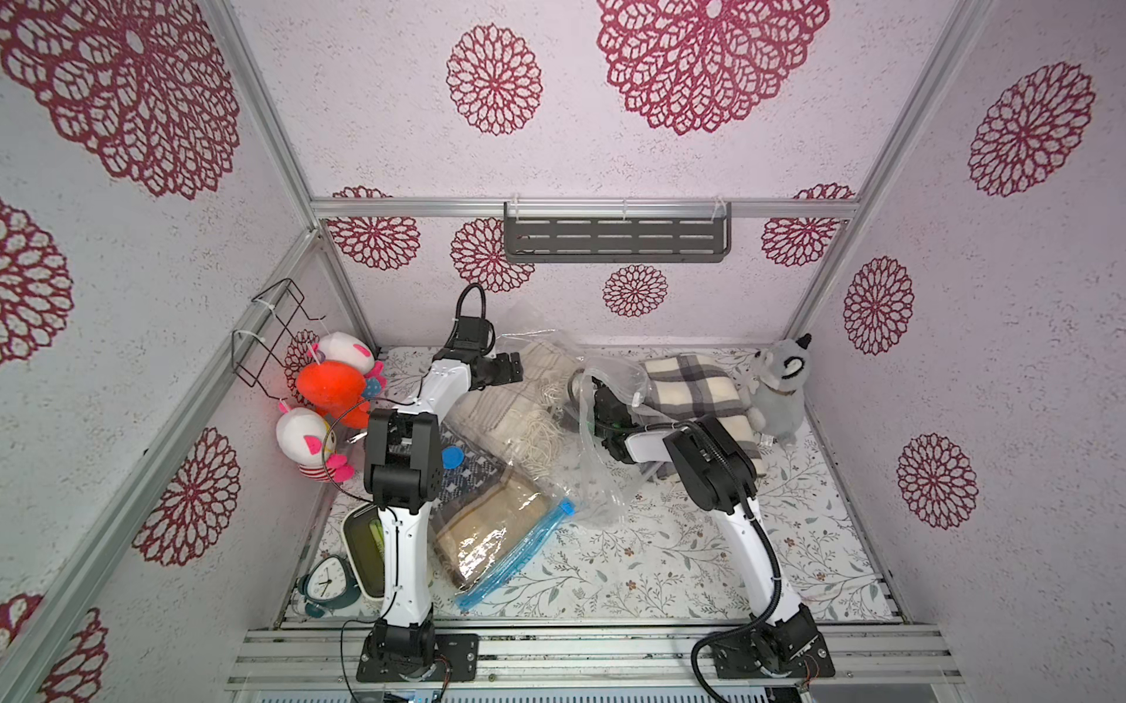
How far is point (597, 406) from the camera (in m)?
0.909
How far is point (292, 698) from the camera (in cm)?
72.2
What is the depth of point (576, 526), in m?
0.907
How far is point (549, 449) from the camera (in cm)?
99.7
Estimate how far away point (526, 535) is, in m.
0.844
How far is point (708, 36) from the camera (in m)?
0.732
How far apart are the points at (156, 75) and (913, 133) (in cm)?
124.1
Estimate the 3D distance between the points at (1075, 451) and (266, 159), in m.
1.374
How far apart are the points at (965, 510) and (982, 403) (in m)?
0.184
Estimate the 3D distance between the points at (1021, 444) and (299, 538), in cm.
129.6
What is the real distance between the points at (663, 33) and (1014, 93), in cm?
53.4
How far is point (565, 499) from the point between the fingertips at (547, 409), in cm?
24.7
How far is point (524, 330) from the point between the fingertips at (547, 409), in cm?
27.6
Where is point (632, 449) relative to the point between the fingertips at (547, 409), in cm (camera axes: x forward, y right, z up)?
-22.3, 17.2, -6.8
